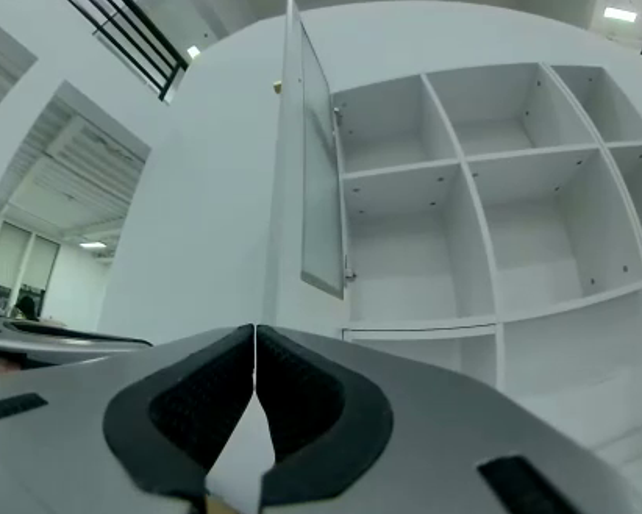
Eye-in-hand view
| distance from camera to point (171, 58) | 145.5 centimeters |
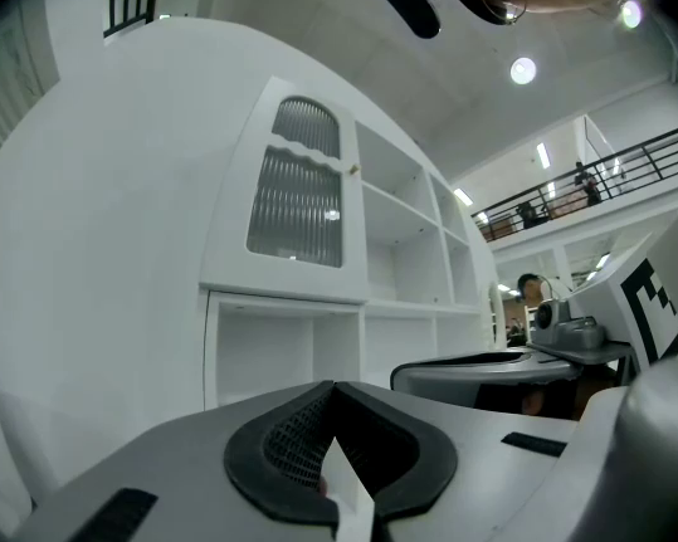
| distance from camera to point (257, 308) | 29.5 centimeters |
